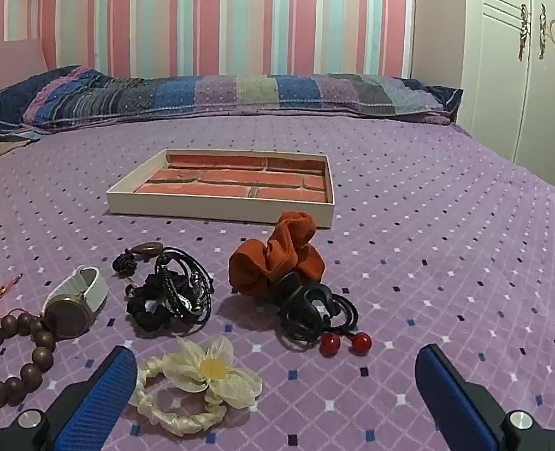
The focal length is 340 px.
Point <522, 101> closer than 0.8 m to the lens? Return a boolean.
False
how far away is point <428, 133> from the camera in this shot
1.14 m.
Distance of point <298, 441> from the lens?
0.19 m.
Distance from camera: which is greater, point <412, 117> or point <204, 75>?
Point <204, 75>.
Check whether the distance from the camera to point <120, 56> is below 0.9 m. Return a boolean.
False
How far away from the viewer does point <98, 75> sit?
1.61 m.
